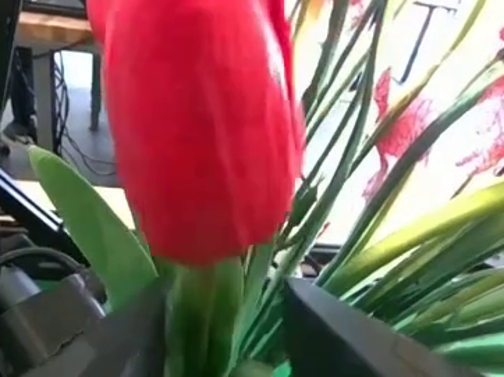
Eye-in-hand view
**from the fingertips, is the blossom @ x=202, y=109 under 90 millimeters away**
yes

